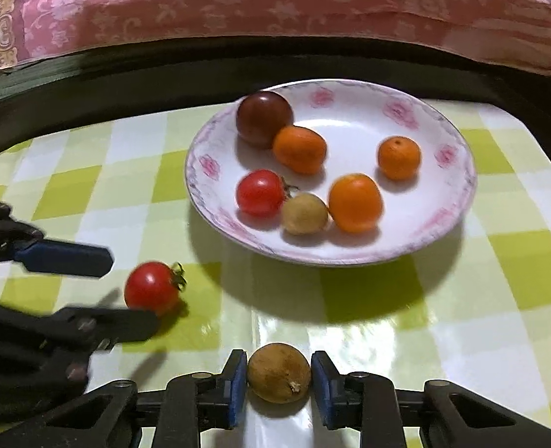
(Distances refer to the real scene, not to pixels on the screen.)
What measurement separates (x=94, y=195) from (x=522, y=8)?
0.414 meters

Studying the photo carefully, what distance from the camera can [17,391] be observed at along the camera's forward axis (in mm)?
76

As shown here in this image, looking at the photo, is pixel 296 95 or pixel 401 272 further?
pixel 296 95

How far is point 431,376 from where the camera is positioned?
0.513ft

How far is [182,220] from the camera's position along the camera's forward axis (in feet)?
0.798

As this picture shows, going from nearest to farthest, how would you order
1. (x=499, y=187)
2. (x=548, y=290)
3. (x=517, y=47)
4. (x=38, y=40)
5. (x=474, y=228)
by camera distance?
(x=548, y=290) < (x=474, y=228) < (x=499, y=187) < (x=517, y=47) < (x=38, y=40)

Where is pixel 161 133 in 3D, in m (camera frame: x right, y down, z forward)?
(-0.100, -0.082, 0.308)

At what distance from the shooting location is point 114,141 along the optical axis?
0.311 m

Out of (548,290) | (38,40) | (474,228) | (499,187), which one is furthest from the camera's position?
(38,40)

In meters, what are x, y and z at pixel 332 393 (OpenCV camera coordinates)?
(0.017, 0.049, 0.097)

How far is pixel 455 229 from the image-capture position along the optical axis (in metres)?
0.216

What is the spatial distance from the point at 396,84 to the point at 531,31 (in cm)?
15.5

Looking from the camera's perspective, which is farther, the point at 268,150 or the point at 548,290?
the point at 268,150

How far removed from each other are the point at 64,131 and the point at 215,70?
0.573 feet

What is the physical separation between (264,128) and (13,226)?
0.169 meters

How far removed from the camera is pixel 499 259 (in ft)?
0.645

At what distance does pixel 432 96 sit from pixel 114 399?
34.2 cm

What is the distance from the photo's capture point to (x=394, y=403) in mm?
76

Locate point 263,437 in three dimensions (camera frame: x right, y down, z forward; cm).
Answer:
(-0.6, 9.6, 14.6)

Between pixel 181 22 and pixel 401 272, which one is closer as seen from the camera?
pixel 401 272

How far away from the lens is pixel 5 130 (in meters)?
0.346

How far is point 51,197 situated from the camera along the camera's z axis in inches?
10.77

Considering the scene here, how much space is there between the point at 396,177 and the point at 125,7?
10.94 inches
